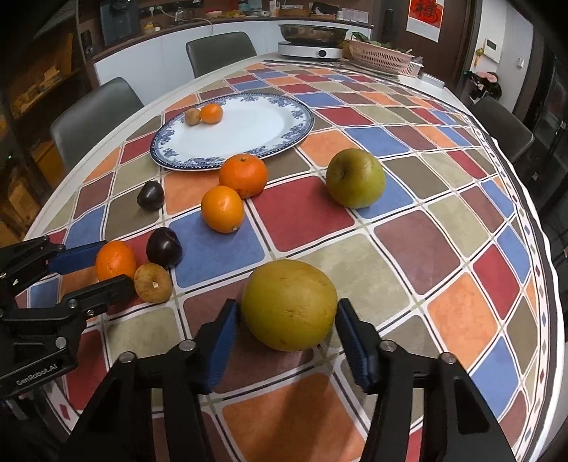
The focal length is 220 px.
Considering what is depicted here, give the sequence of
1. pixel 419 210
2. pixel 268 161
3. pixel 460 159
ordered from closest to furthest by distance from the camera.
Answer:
pixel 419 210
pixel 268 161
pixel 460 159

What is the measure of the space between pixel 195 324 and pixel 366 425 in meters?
0.125

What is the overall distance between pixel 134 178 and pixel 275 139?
0.576 ft

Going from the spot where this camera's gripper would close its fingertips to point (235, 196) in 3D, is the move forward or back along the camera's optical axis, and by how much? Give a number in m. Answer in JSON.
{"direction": "forward", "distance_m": 0.022}

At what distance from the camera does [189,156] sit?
21.4 centimetres

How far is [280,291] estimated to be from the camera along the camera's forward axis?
94 millimetres

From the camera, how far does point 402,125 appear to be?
0.925 ft

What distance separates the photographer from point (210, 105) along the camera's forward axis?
246 mm

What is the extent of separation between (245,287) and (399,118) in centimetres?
37.2

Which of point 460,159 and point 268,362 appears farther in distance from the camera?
point 460,159

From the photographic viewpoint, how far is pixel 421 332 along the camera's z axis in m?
0.122

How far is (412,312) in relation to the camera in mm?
130

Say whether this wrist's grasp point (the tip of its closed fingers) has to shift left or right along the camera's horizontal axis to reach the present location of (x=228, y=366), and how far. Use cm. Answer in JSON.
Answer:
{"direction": "left", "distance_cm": 3.6}

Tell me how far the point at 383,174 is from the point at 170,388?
179mm

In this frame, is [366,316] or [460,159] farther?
[460,159]

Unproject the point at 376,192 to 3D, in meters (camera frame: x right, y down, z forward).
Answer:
(0.067, -0.039, 0.151)

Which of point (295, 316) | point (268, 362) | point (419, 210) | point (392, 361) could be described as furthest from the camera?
point (419, 210)

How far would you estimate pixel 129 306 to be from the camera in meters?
0.129

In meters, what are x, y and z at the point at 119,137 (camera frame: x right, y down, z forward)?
(-0.312, -0.199, 0.280)

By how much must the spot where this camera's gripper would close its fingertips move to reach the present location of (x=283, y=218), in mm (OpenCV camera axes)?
(-4, -58, 43)

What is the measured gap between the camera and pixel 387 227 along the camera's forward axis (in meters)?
0.168

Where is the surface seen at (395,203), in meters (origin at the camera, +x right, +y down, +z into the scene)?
(0.100, -0.039, 0.184)

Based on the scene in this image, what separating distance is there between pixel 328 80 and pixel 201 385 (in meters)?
0.563

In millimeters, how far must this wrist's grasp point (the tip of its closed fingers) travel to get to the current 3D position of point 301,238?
54

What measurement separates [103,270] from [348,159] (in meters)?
0.195

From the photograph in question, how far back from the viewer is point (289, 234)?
16.4 centimetres
